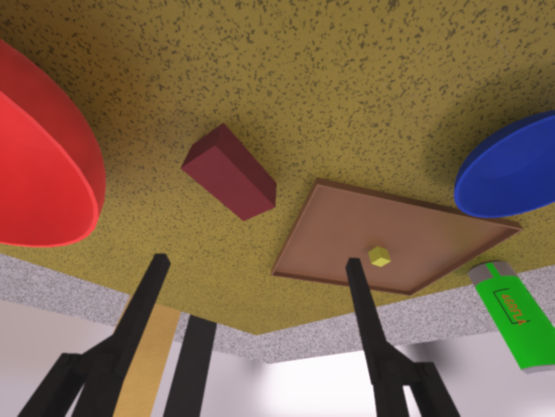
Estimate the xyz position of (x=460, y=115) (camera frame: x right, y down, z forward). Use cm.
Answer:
(14.7, -7.5, 18.9)

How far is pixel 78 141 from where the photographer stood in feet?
0.48

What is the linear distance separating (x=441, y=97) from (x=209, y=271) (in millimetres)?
374

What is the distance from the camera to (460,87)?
6.85 inches

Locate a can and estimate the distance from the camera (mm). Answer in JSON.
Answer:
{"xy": [516, 316], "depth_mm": 296}

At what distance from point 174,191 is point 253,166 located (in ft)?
0.34

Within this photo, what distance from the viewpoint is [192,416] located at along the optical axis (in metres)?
2.11

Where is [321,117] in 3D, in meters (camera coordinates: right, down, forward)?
(0.036, -0.075, 0.194)

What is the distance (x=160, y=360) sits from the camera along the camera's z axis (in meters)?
1.27

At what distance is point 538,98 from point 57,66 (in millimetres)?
357

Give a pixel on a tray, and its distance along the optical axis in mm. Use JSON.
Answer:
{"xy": [385, 227], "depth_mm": 291}

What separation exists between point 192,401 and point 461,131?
2836 millimetres

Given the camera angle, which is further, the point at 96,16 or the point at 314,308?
the point at 314,308

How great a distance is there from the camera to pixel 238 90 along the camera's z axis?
18.0 cm

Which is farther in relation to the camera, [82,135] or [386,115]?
[386,115]

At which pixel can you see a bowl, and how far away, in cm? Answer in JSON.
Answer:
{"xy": [510, 170], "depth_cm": 22.3}

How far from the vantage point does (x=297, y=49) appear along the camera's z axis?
0.523 feet

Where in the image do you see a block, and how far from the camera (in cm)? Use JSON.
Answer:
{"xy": [231, 174], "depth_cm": 19.6}

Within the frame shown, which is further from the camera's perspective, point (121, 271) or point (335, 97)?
point (121, 271)

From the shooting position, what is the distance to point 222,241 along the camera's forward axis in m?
0.33

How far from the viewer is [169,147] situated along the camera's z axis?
0.22 m
